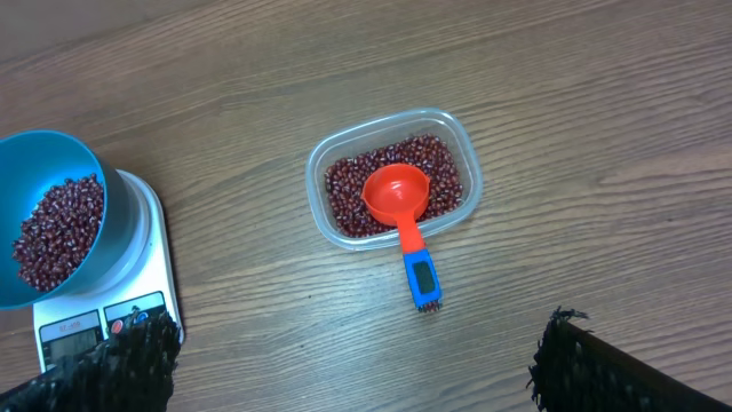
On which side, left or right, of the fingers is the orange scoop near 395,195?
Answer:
right
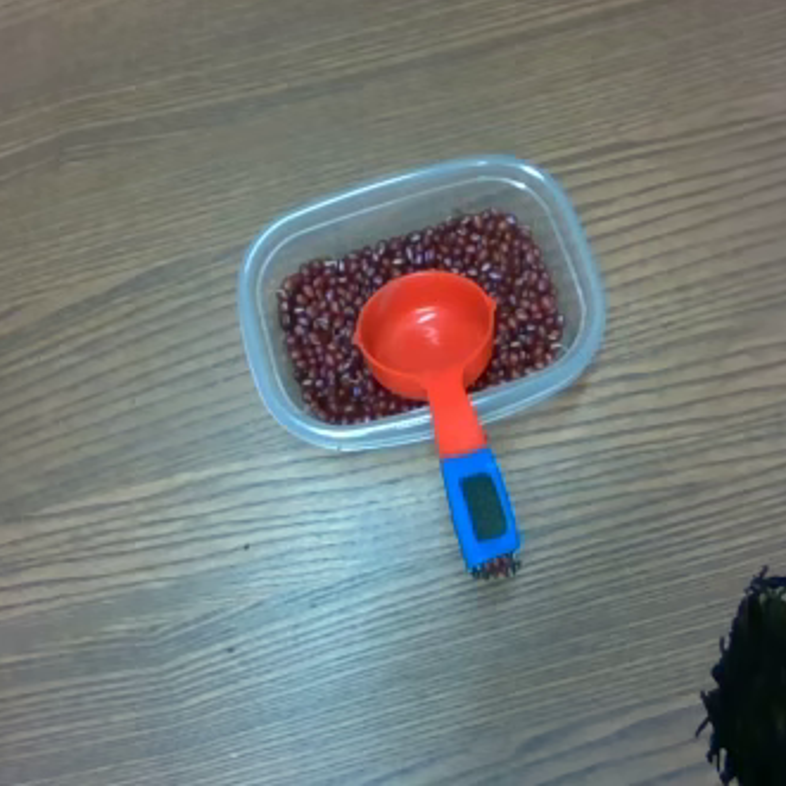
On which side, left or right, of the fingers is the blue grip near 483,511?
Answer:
right
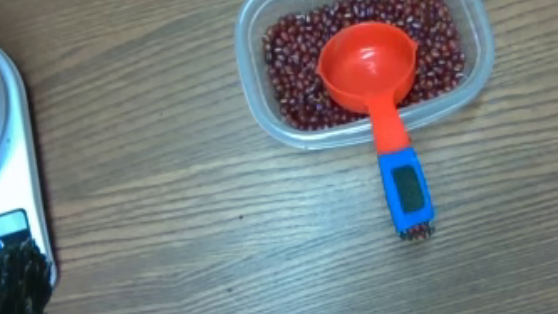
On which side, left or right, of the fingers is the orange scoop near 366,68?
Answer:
right
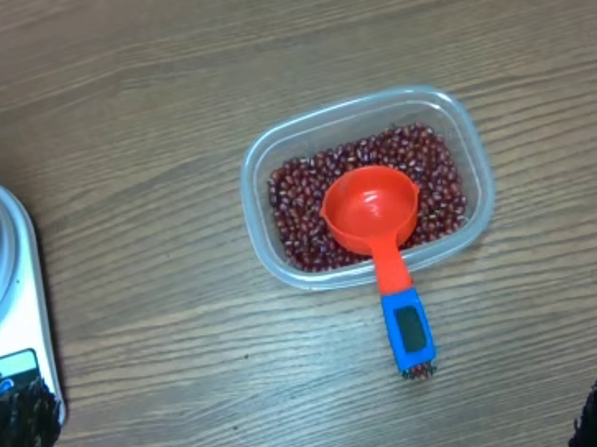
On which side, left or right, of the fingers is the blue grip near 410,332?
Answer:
right
